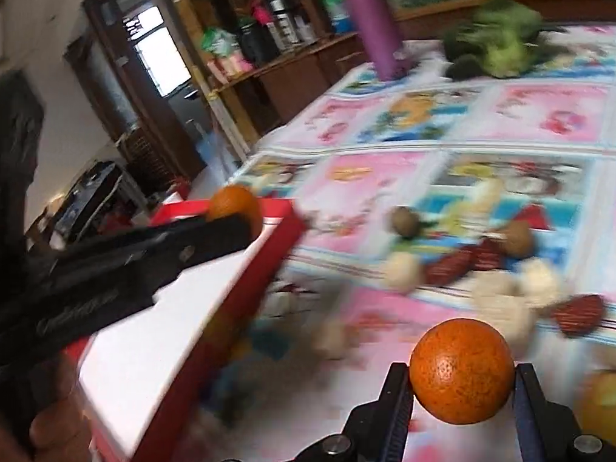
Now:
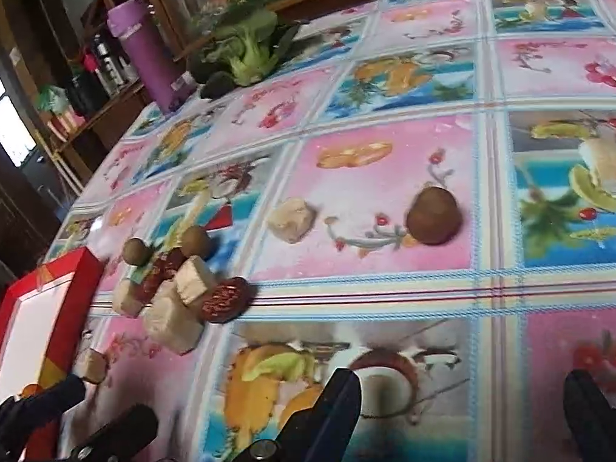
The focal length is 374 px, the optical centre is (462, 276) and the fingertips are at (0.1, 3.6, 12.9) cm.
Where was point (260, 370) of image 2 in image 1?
out of view
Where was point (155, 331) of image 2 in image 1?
[502, 332]
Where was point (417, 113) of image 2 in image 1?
out of view
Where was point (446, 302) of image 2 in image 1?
out of view
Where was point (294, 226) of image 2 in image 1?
out of view
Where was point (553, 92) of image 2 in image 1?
out of view
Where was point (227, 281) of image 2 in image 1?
[587, 296]
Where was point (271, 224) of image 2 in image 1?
out of view
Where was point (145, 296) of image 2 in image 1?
[435, 279]
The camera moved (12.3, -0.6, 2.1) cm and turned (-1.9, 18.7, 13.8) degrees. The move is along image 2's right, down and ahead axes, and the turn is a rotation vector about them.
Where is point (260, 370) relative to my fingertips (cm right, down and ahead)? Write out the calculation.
Match in image 1: out of view, so can't triangulate
Depth ≈ 15.0 cm
Right of the camera ≈ -9.3 cm
Down from the camera ≈ 4.3 cm
From the fingertips = (right, down, depth) - fingertips = (-9.3, 4.3, 15.0) - (0.1, 3.6, 12.9) = (-9.4, 0.7, 2.1) cm
Is that point where the fingertips would close? no
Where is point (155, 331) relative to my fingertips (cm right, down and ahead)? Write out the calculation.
Match in image 1: (502, 332)
Lens distortion: too large to triangulate
Depth ≈ 13.9 cm
Right of the camera ≈ -15.4 cm
Down from the camera ≈ 2.8 cm
From the fingertips = (right, down, depth) - fingertips = (-15.4, 2.8, 13.9) - (0.1, 3.6, 12.9) = (-15.5, -0.8, 1.0) cm
Is that point where the fingertips would close? no
